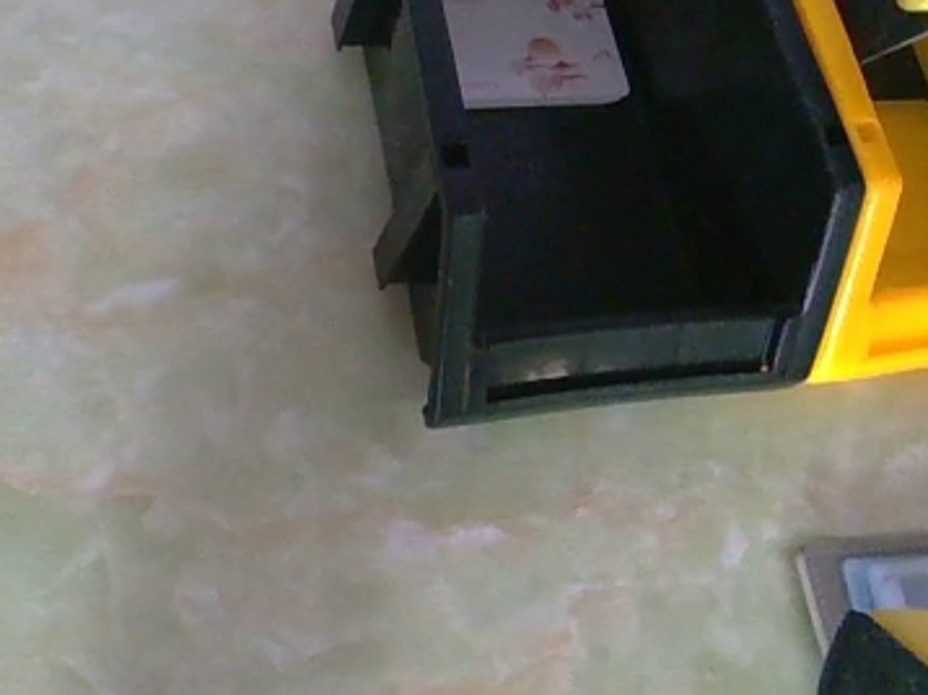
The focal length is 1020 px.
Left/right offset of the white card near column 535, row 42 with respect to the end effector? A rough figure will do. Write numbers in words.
Seven centimetres right
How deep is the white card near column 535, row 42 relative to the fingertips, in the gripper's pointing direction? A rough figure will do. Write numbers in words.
Twenty-nine centimetres
